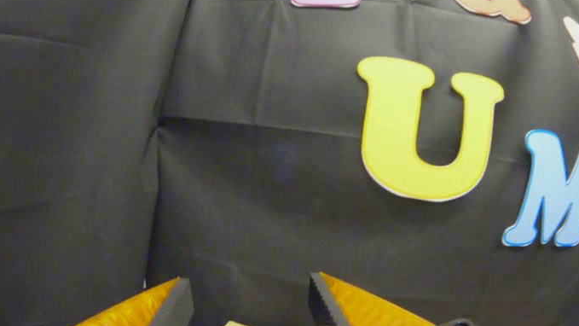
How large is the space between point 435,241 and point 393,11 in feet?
2.066

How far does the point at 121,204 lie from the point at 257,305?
465 millimetres

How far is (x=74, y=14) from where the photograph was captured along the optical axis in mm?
373

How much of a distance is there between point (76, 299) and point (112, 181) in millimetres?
386

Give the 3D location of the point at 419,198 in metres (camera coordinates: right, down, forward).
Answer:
(0.288, 0.086, 0.544)

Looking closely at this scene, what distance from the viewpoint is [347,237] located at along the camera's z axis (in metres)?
0.589

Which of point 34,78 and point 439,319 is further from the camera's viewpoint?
point 439,319

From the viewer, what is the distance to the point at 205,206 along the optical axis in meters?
0.650

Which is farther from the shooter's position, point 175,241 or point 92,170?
point 175,241

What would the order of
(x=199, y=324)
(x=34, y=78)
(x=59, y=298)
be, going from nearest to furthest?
(x=34, y=78)
(x=59, y=298)
(x=199, y=324)

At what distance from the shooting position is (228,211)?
64.0 cm

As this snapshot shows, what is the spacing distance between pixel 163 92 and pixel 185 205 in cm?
35.3

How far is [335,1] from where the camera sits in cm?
59.1

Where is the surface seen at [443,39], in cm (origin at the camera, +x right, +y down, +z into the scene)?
(38.9, -32.8, 52.0)

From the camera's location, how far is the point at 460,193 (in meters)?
0.518

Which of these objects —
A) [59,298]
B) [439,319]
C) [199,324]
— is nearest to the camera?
[59,298]

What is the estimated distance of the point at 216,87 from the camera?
0.645 meters

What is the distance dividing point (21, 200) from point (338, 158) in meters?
0.697

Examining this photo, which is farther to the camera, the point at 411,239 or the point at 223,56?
the point at 223,56

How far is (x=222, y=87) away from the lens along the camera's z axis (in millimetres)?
641

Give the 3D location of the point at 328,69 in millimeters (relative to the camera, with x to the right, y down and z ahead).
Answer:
(97, -244, 595)

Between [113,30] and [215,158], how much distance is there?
45.5 centimetres

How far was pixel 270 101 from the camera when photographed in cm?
62.0
